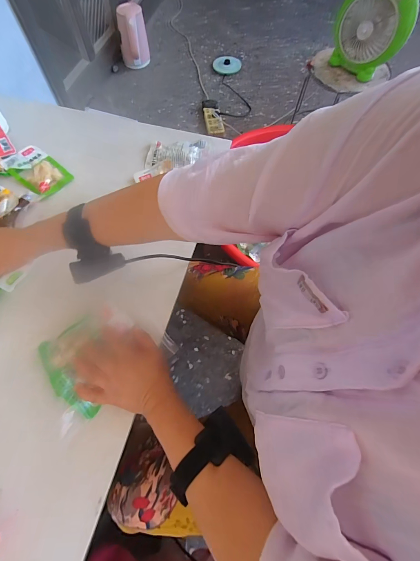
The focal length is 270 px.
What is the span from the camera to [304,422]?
231 mm

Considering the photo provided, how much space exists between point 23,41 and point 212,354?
127.3 cm

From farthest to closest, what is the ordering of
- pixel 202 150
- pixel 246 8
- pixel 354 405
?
pixel 246 8, pixel 202 150, pixel 354 405

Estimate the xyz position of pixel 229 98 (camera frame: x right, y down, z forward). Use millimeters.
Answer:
(87, -909, 1280)

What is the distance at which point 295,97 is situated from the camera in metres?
1.294

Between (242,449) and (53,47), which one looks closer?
(242,449)

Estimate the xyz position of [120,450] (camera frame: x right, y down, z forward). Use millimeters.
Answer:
(-121, 218, 376)

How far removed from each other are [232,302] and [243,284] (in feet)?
0.135

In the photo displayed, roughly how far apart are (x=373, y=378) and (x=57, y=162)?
61.9 cm

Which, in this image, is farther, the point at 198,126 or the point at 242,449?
the point at 198,126

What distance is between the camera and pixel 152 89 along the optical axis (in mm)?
1317

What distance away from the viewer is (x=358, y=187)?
0.184 meters

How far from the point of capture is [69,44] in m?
1.045

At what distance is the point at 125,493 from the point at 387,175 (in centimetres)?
43.8

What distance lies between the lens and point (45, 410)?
38.0 cm

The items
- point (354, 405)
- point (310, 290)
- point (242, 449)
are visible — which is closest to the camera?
point (354, 405)

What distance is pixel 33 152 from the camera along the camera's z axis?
0.530 meters

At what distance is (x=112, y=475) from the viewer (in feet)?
1.198

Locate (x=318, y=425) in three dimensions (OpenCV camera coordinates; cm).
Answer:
(7.6, 10.2, 21.7)

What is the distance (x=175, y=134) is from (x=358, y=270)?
1.708 ft

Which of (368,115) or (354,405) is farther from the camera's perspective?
(354,405)

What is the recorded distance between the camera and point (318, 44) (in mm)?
1476

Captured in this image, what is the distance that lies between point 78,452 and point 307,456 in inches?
11.95
